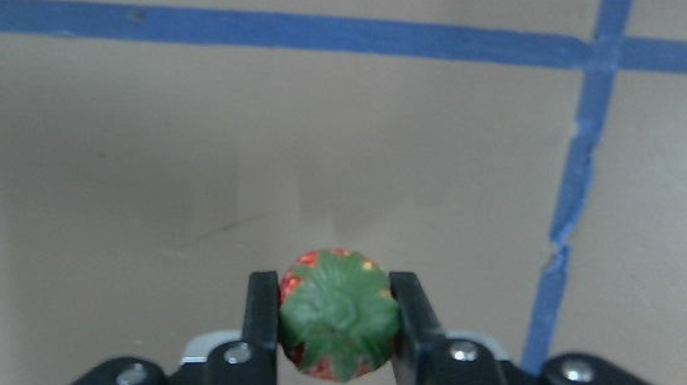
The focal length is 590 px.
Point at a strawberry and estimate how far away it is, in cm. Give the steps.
Location: (339, 313)
Edges: (339, 248), (339, 380)
Span in pixels = 380 - 248 = 132 px
True span: about 3.3 cm
Depth = focal length * true span / span in pixels = 590 * 3.3 / 132 = 14.8 cm
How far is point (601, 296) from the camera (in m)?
0.21
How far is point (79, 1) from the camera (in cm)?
16.5
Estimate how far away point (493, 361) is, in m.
0.11
